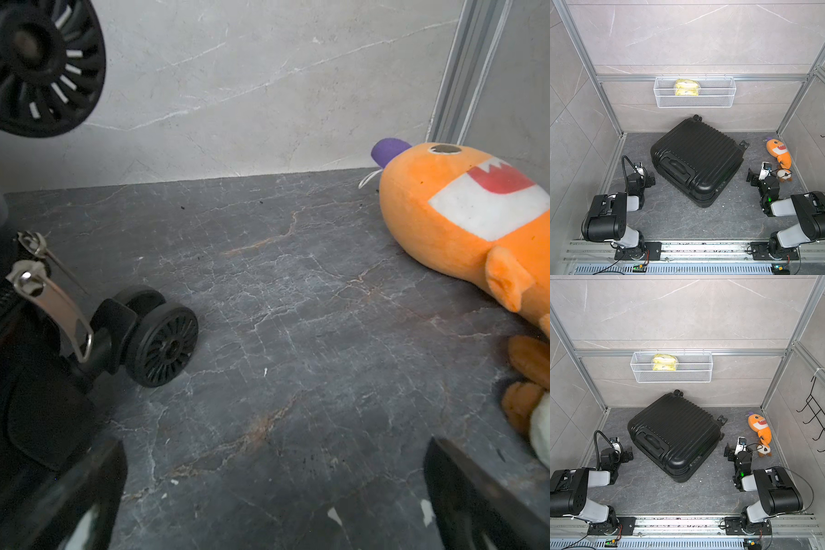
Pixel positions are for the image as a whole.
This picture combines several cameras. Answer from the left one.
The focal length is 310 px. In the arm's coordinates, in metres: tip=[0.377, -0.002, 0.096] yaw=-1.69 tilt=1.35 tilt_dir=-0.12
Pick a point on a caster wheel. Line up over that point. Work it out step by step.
Caster wheel: at (163, 350)
Going straight down, the gripper lands at: (283, 533)
Gap right in the picture: about -0.073 m
Gap up in the picture: about 0.077 m
Picture right, in the arm's axes = (cos(yaw), sin(yaw)) = (cos(-1.69), sin(-1.69)) = (-0.119, -0.993)
Picture up, in the arm's axes = (-sin(yaw), cos(yaw)) = (0.993, -0.119)
Move = gap right * picture right + gap up * picture up = -0.073 * (-0.119, -0.993) + 0.077 * (0.993, -0.119) = (0.085, 0.063) m
Target = tip + move = (0.377, -0.002) + (0.085, 0.063) = (0.462, 0.061) m
Distance to move = sqrt(0.085^2 + 0.063^2) = 0.106 m
Already lined up (within 0.02 m)? 0.106 >= 0.02, so no
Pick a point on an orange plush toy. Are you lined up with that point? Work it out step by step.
Orange plush toy: at (523, 248)
Going straight down, the gripper lands at: (283, 533)
Gap right in the picture: about 0.165 m
Gap up in the picture: about 0.134 m
Picture right, in the arm's axes = (cos(yaw), sin(yaw)) = (cos(-1.69), sin(-1.69)) = (-0.119, -0.993)
Picture up, in the arm's axes = (-sin(yaw), cos(yaw)) = (0.993, -0.119)
Move = gap right * picture right + gap up * picture up = 0.165 * (-0.119, -0.993) + 0.134 * (0.993, -0.119) = (0.113, -0.180) m
Target = tip + move = (0.377, -0.002) + (0.113, -0.180) = (0.490, -0.182) m
Distance to move = sqrt(0.113^2 + (-0.180)^2) = 0.213 m
Lined up (within 0.02 m)? 0.213 >= 0.02, so no
